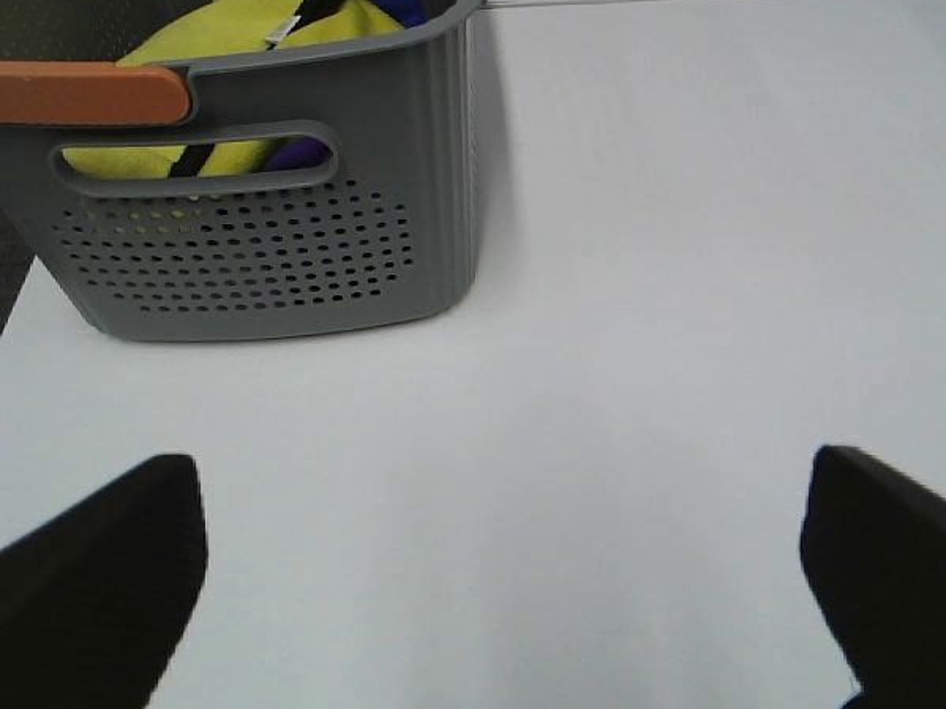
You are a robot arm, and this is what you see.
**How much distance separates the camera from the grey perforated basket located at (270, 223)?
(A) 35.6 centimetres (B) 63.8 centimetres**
(A)

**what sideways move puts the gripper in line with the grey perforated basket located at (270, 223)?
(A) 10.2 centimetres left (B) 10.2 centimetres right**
(A)

